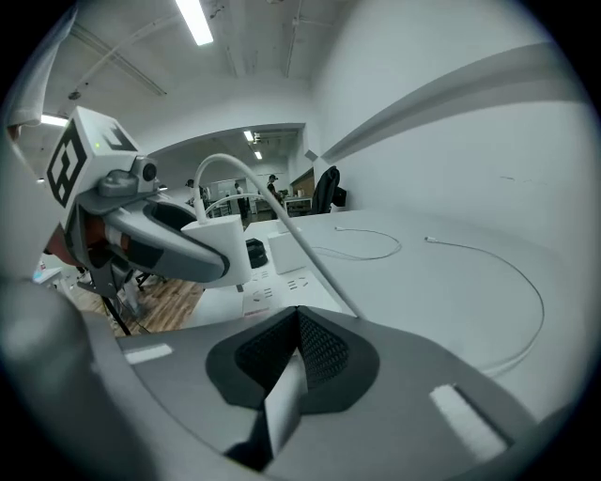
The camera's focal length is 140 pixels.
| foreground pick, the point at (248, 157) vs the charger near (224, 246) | charger near (224, 246) |
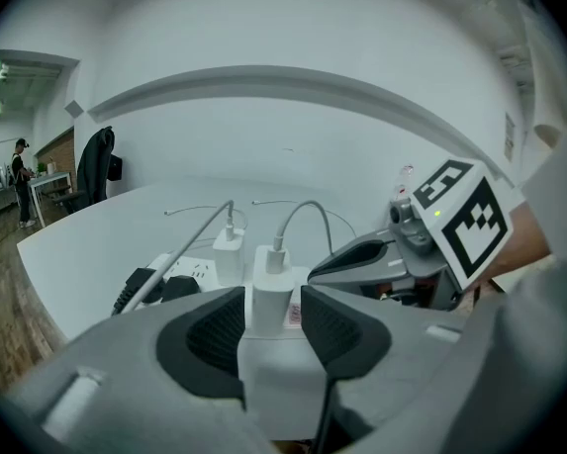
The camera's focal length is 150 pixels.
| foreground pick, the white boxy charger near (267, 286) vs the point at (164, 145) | white boxy charger near (267, 286) |
